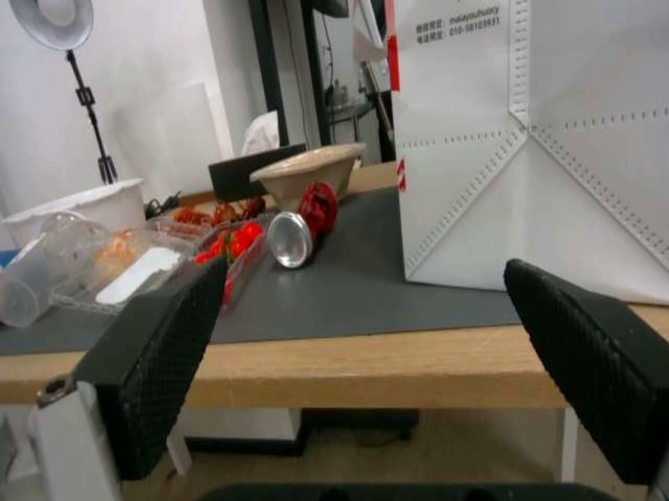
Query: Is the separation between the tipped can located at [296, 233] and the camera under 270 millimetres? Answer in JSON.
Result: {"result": false}
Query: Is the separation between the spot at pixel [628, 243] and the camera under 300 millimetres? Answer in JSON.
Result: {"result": true}
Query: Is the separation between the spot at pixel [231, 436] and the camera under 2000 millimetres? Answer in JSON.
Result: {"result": true}
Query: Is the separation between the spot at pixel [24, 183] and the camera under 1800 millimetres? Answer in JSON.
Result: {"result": true}
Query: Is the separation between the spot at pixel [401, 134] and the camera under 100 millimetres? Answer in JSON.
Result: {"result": false}
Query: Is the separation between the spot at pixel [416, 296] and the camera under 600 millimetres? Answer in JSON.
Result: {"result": true}
